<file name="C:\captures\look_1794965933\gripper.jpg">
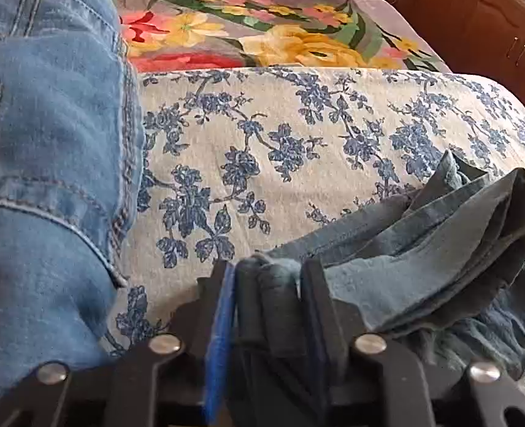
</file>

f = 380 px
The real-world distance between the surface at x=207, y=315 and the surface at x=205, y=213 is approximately 5.3 inches.
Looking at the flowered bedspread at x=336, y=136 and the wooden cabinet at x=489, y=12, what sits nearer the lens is the flowered bedspread.
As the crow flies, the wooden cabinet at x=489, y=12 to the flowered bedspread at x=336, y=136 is 59.1 inches.
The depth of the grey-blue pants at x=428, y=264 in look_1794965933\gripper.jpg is 6.0 inches.
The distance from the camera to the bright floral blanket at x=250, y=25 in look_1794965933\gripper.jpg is 36.4 inches.
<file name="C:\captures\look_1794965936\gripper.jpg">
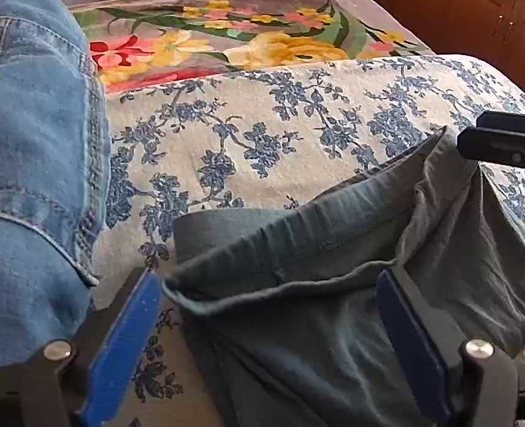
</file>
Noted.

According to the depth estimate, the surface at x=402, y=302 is 3.7 inches from the camera.
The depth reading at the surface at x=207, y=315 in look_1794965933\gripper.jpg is 3.5 inches.
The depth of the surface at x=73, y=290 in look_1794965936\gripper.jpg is 4.5 inches.
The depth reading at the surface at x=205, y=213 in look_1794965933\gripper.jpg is 8.6 inches.
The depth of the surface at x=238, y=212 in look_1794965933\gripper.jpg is 8.8 inches.
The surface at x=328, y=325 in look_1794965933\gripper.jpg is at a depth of 3.4 inches.
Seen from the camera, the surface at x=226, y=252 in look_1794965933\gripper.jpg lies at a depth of 8.2 inches.
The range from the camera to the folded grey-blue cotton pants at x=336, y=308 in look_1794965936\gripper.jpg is 6.3 inches.
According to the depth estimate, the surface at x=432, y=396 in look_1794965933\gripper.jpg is 2.5 inches from the camera.
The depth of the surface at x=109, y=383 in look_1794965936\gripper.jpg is 2.9 inches.
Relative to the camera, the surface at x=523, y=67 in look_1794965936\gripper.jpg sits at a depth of 43.4 inches.
